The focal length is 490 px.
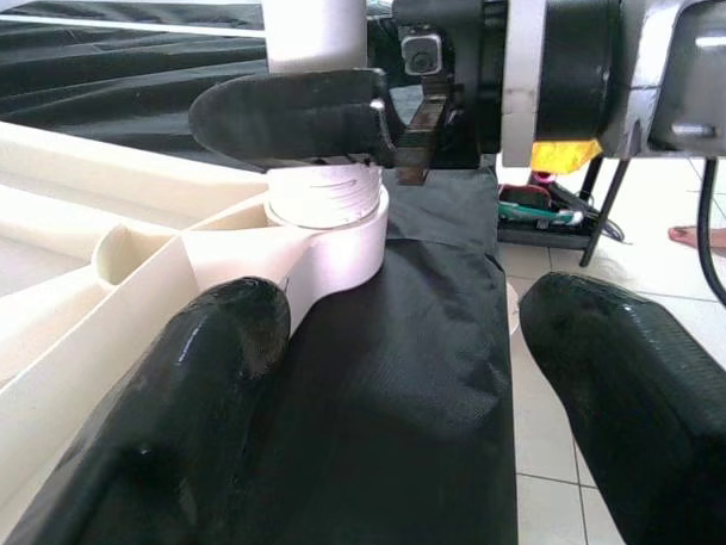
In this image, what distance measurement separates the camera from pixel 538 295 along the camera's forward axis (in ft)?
0.31

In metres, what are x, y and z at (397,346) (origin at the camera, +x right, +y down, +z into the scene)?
(0.016, 0.036, 0.232)

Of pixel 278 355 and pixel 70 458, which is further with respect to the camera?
pixel 278 355

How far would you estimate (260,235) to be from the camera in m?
0.21

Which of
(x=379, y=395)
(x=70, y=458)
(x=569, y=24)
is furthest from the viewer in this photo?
(x=379, y=395)

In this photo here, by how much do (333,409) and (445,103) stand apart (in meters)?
0.13

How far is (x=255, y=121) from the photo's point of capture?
0.492 feet

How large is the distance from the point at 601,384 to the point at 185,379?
0.199 feet

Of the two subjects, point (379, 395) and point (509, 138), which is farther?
point (379, 395)

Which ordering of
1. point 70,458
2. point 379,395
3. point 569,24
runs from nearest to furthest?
point 70,458, point 569,24, point 379,395

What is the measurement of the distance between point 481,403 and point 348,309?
3.25 inches

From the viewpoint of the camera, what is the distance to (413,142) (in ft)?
0.48

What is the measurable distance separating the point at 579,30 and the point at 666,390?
0.10 metres

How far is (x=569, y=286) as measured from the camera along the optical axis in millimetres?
87

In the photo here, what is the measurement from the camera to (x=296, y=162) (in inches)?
6.78

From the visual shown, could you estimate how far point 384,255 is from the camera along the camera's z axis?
287mm

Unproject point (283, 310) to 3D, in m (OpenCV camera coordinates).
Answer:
(-0.017, 0.008, 0.101)

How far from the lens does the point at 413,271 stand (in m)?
0.28

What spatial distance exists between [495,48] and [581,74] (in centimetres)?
2.5

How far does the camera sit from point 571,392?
8.3 centimetres

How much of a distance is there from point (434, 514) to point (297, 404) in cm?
7.1

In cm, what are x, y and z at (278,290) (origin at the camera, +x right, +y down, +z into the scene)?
(-1.8, 0.4, 10.1)

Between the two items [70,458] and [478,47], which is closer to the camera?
[70,458]
